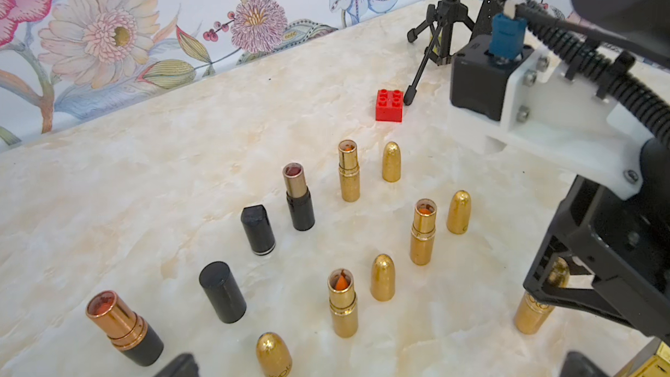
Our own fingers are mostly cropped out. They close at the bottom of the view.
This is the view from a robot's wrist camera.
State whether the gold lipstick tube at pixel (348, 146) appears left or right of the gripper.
Left.
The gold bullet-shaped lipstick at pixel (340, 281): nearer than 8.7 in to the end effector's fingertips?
Yes.
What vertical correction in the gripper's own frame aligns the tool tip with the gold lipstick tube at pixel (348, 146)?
Down: 1.8 in.
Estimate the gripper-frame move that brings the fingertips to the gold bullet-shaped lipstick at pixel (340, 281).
Left: 1.0 in, down: 3.2 in, forward: 4.7 in.
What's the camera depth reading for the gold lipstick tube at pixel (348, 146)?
Approximately 12.9 in.
